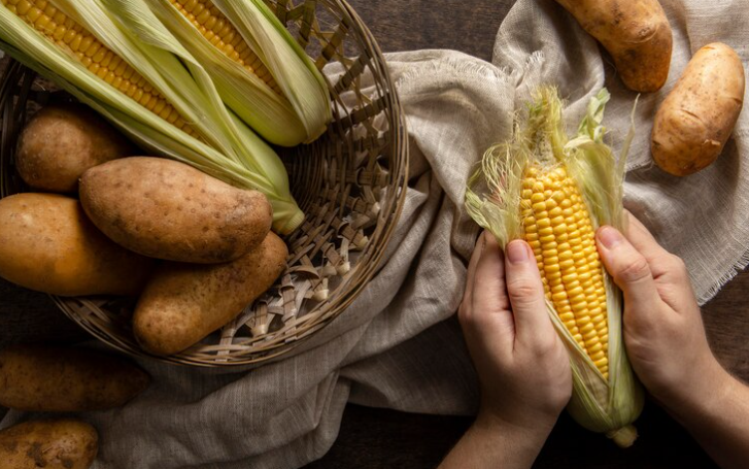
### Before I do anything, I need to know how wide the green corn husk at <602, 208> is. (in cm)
8.5 centimetres.

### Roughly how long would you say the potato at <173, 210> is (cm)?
11.6 centimetres.

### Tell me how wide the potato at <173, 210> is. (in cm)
5.8 centimetres.

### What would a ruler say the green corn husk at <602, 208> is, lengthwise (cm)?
24.8 centimetres.

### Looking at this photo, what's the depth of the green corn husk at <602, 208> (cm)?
58.9 centimetres.

